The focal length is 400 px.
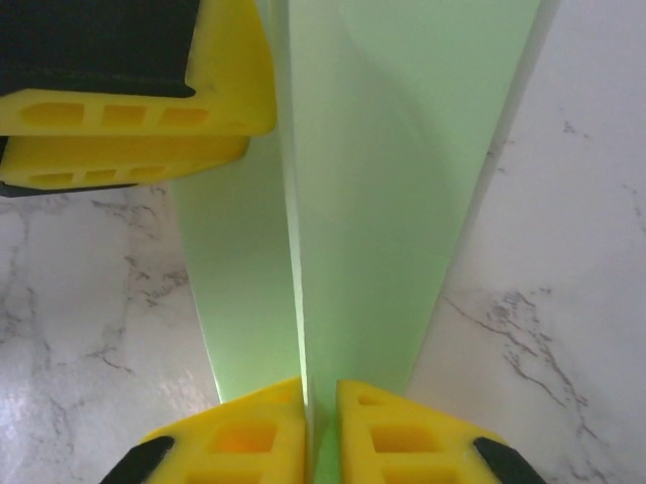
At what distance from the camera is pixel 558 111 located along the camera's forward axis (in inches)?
3.97

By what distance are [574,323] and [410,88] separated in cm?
7.3

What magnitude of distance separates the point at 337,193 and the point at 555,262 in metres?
0.06

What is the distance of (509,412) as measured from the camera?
8.6 cm

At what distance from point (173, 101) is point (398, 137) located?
0.06 metres

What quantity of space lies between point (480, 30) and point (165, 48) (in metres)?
0.09

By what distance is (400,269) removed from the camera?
0.10 m

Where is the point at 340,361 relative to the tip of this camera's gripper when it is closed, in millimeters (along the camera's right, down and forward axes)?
(4, -7, 5)

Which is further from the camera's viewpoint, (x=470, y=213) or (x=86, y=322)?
(x=86, y=322)

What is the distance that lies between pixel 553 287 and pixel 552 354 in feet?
0.05

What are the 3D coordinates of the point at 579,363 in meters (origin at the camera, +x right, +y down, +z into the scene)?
(0.055, 0.025, 0.085)

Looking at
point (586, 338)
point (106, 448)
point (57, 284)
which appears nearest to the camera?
point (586, 338)

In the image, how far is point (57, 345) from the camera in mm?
126

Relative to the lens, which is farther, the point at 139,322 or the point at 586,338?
the point at 139,322

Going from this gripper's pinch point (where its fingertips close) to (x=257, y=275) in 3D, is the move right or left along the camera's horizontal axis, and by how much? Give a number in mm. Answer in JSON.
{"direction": "left", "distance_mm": 19}

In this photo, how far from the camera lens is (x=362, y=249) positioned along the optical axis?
0.341ft

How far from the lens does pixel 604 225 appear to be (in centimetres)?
9.1

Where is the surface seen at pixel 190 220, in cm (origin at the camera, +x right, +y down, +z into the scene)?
(-4.1, -0.8, 12.2)

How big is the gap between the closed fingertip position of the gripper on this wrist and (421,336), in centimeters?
2.7

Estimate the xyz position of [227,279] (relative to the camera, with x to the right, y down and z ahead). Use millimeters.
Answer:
(-27, 10, 112)

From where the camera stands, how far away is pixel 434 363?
0.09m

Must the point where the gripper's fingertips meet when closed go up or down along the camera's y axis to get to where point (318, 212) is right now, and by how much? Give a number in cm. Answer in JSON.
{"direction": "up", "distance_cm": 4.5}

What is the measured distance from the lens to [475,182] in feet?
0.33

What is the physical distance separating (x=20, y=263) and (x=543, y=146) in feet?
0.56

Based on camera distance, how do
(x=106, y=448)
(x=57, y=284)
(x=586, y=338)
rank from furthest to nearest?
(x=57, y=284) > (x=106, y=448) > (x=586, y=338)

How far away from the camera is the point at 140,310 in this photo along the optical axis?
0.12 meters

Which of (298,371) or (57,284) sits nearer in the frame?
(298,371)
